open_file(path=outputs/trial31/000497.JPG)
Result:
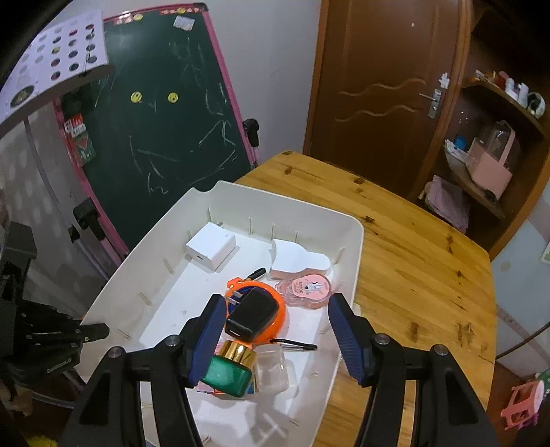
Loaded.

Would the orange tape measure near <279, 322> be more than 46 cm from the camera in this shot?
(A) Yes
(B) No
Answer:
(B) No
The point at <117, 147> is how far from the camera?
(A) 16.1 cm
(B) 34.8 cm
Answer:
(B) 34.8 cm
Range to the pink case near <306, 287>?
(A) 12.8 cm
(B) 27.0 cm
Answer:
(B) 27.0 cm
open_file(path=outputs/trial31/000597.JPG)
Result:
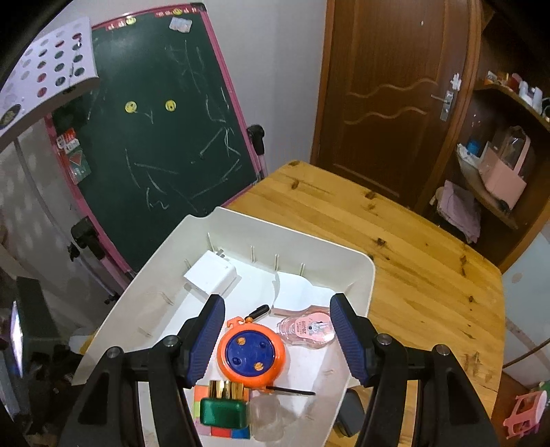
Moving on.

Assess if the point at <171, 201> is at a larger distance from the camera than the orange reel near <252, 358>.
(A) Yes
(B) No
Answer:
(A) Yes
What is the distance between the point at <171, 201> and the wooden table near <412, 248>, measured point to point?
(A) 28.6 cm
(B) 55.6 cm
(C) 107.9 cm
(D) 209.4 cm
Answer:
(B) 55.6 cm
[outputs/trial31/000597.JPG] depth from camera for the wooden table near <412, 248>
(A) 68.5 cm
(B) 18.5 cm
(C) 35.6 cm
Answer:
(C) 35.6 cm
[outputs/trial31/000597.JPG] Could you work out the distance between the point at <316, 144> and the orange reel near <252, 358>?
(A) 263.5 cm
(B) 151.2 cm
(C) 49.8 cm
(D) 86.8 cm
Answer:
(B) 151.2 cm
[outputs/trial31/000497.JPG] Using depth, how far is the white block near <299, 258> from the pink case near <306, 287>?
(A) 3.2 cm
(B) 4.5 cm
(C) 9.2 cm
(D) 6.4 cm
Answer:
(B) 4.5 cm
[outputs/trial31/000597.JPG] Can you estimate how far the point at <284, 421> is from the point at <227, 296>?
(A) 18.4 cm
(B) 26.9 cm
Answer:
(A) 18.4 cm
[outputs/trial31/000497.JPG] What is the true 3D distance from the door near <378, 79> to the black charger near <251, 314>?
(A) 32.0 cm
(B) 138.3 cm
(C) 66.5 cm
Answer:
(B) 138.3 cm
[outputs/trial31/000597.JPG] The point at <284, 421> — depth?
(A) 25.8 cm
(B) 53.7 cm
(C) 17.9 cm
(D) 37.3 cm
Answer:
(C) 17.9 cm
